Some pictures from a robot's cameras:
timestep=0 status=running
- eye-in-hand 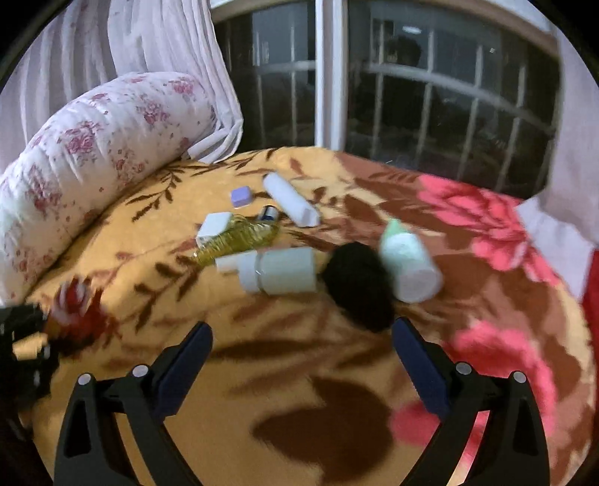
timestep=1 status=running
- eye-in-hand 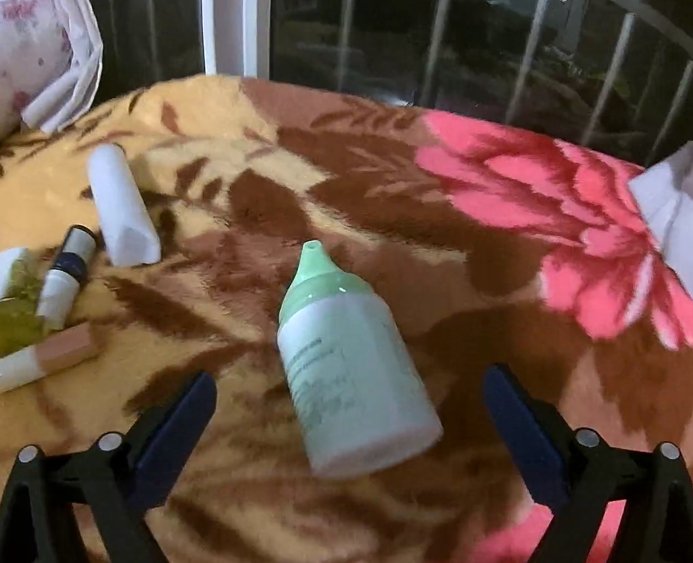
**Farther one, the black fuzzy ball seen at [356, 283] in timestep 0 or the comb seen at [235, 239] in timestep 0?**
the comb

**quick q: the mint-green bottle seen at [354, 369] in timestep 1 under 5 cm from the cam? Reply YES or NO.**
NO

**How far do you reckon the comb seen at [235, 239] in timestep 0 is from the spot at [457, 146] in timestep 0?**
50.0 cm

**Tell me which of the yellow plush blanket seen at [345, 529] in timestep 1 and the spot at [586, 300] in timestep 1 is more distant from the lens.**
the spot at [586, 300] in timestep 1

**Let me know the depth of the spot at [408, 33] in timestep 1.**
31.4 cm

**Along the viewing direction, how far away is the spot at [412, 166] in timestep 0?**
47.5 cm

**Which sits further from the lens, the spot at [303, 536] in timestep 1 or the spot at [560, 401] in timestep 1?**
the spot at [560, 401] in timestep 1

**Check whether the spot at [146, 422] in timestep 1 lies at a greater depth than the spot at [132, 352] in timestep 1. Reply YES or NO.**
NO

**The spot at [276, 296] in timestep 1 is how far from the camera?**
16.7 cm

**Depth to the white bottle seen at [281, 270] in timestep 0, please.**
19.9 cm

